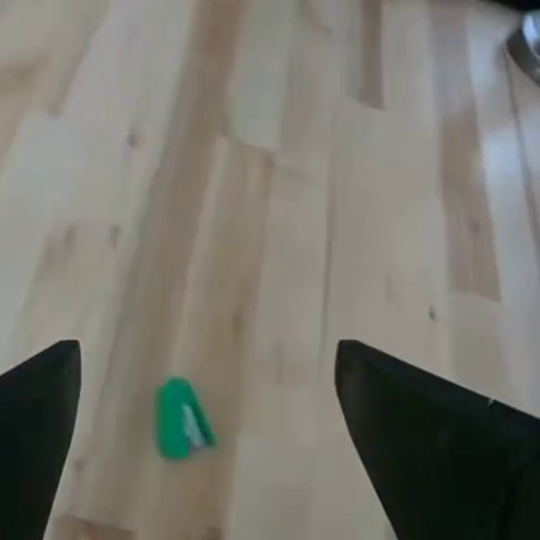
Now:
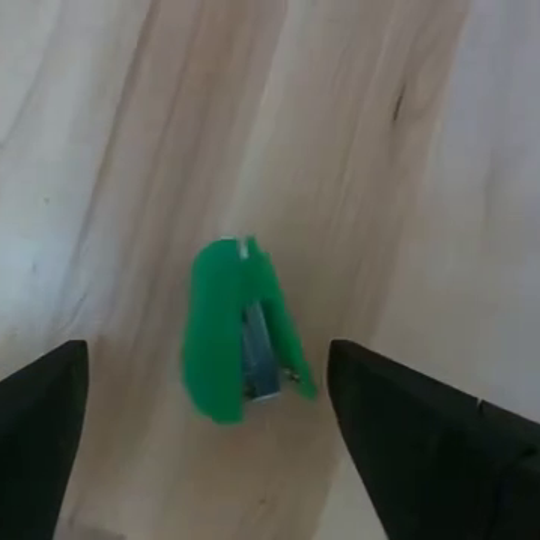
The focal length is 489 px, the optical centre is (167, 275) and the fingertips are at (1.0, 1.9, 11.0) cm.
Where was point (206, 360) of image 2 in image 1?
[170, 430]
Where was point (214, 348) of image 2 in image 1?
[172, 425]
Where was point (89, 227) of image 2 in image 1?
[108, 380]
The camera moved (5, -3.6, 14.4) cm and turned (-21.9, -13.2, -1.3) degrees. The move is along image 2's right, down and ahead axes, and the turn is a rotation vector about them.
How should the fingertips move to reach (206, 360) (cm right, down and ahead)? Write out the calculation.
In image 1: (170, 430)
Lens distortion: small
Corrected for the turn = (170, 430) rotated by (21.9, 13.2, 1.3) degrees = (282, 240)
Shift in y = 240 - 360 = -120 px
Pixels from centre = 240 - 275 = -35 px
Depth = (focal length · move down - pixels from centre · move ahead) / shift = (489 · (-3.6) - (-35) · 14.4) / (-120) = (-1760.4 - (-504)) / (-120) = -1256.4 / (-120) = 10.5 cm
Right of the camera = (x - centre x) · depth / focal length = (206 - 167) · 10.5 / 489 = 0.8 cm
Down from the camera = (y - centre y) · depth / focal length = (360 - 275) · 10.5 / 489 = 1.8 cm
From the fingertips = (right, down, depth) - fingertips = (0.8, 1.8, 10.5) - (1.0, 1.9, 11.0) = (-0.2, -0.1, -0.5) cm
Would the fingertips close on that exact spot? yes
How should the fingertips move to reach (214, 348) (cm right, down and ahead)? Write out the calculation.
In image 1: (172, 425)
Lens distortion: small
Corrected for the turn = (172, 425) rotated by (21.9, 13.2, 1.3) degrees = (284, 236)
Shift in y = 236 - 348 = -112 px
Pixels from centre = 236 - 275 = -39 px
Depth = (focal length · move down - pixels from centre · move ahead) / shift = (489 · (-3.6) - (-39) · 14.4) / (-112) = (-1760.4 - (-561.6)) / (-112) = -1198.8 / (-112) = 10.7 cm
Right of the camera = (x - centre x) · depth / focal length = (214 - 167) · 10.7 / 489 = 1.0 cm
Down from the camera = (y - centre y) · depth / focal length = (348 - 275) · 10.7 / 489 = 1.6 cm
From the fingertips = (right, down, depth) - fingertips = (1.0, 1.6, 10.7) - (1.0, 1.9, 11.0) = (0.0, -0.3, -0.3) cm
Would the fingertips close on that exact spot? yes
